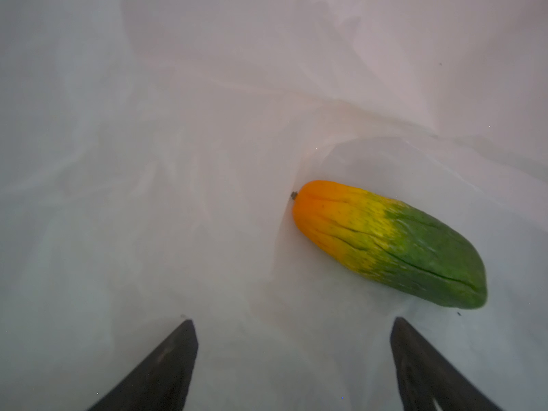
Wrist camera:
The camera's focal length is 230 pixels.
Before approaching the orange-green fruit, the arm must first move 5.5 cm right and 1.0 cm up.
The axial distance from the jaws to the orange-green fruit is 4.8 cm.
